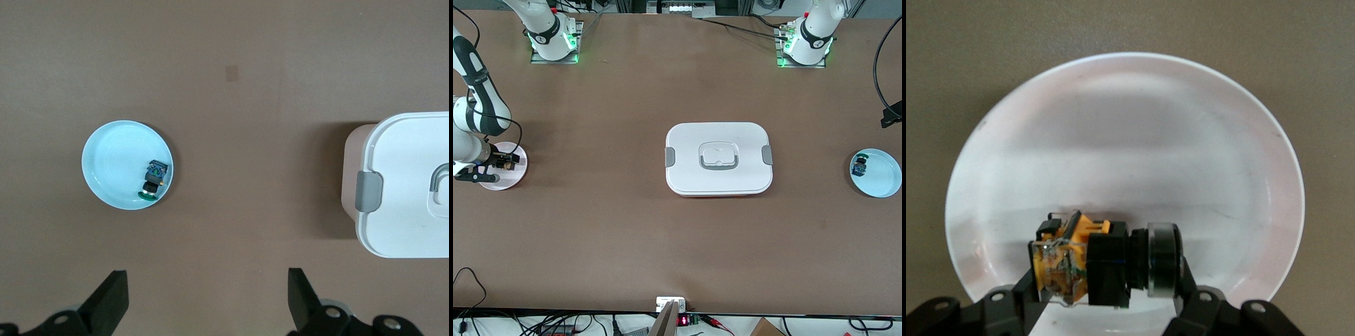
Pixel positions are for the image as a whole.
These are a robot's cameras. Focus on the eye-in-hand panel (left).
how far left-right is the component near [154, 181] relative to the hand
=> 13.4 cm left to line up with the component near [154, 181].
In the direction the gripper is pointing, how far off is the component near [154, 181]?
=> 37.8 cm ahead.
